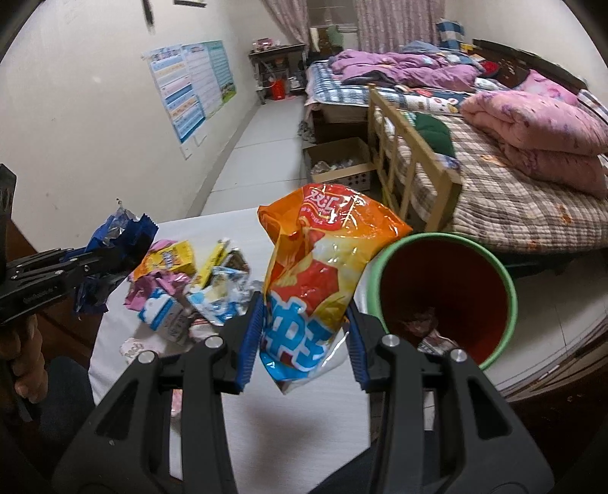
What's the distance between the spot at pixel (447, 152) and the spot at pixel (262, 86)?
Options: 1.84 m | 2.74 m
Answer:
2.74 m
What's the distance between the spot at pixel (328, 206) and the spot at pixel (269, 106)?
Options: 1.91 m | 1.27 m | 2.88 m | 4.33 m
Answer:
2.88 m
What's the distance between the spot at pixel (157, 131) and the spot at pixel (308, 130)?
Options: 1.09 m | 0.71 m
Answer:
1.09 m
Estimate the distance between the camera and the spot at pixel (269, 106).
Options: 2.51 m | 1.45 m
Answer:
2.51 m
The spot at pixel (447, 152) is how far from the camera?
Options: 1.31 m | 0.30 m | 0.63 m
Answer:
0.63 m
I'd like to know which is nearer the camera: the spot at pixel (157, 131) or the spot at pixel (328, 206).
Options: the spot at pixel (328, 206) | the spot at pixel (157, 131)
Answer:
the spot at pixel (328, 206)
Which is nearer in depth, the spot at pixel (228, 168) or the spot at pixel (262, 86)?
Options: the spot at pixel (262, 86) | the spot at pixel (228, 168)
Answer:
the spot at pixel (228, 168)
